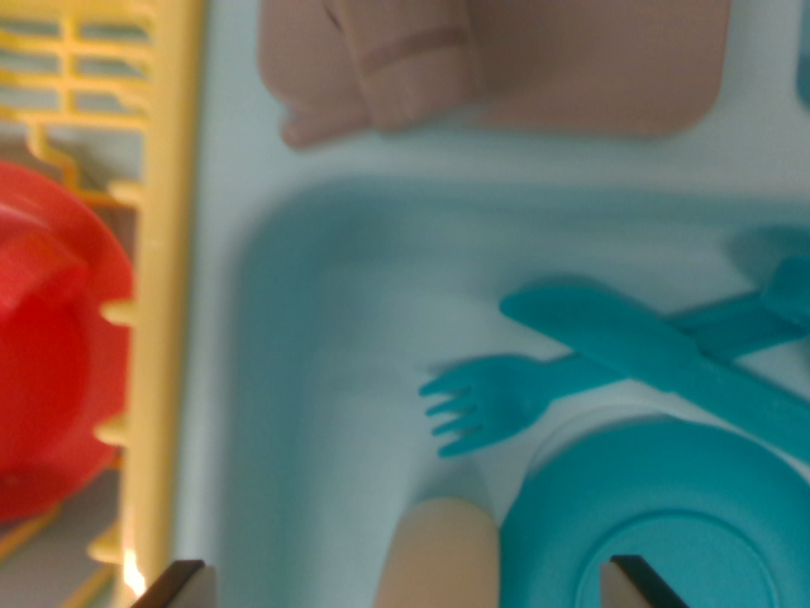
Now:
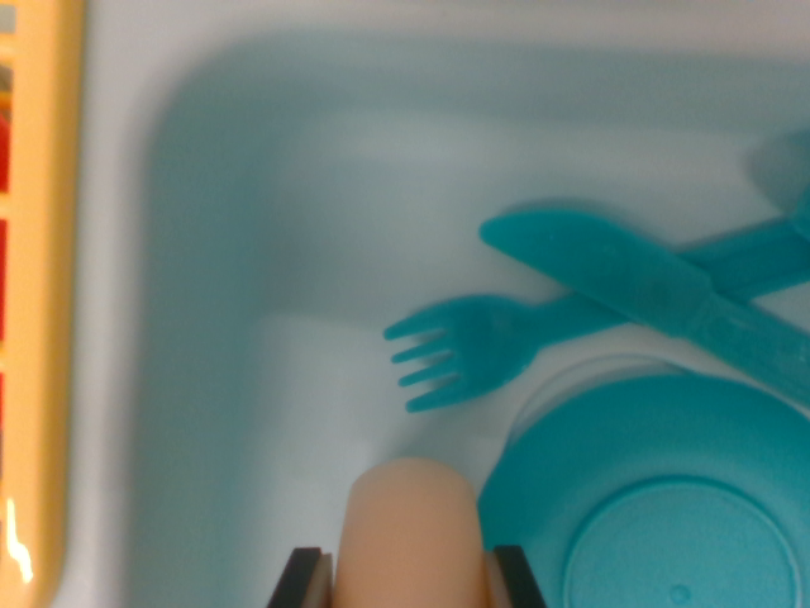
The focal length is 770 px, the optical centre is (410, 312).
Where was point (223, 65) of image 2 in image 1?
[298, 197]
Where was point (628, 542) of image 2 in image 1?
hidden
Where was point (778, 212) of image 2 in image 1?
[753, 286]
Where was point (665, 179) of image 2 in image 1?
[655, 258]
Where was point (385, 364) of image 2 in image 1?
[420, 415]
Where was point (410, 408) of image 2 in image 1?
[441, 454]
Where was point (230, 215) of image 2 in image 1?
[294, 300]
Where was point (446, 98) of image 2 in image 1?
[471, 202]
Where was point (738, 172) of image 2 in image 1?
[717, 253]
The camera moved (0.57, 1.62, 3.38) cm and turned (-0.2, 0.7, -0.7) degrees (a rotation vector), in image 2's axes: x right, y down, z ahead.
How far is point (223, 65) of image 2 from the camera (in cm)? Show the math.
Same point in image 1: (298, 197)
Lens distortion: small
Without the rotation = (298, 197) rotated by (0.2, -0.7, 0.7) degrees = (290, 193)
Parallax in y = 193 - 65 = 128 px
Pixels from centre = 193 - 312 = -119 px
Depth = (focal length × move down - pixels from centre × move ahead) / parallax = (770 × 1.62 - (-119) × 3.38) / 128 = (1247.4 - (-402.22)) / 128 = 1649.62 / 128 = 12.9 cm
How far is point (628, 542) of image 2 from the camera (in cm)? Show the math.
Same point in image 1: hidden, so can't triangulate
Estimated depth ≈ 18.0 cm
